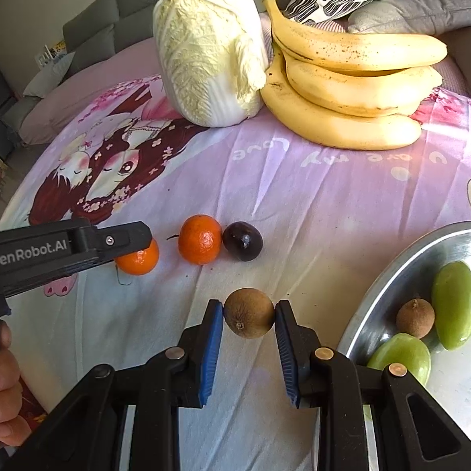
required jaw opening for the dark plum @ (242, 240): 2.9 cm
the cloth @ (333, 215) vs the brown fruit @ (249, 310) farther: the cloth
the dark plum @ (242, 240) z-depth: 16.7 cm
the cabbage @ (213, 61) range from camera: 16.5 cm
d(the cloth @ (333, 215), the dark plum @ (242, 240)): 7.3 cm
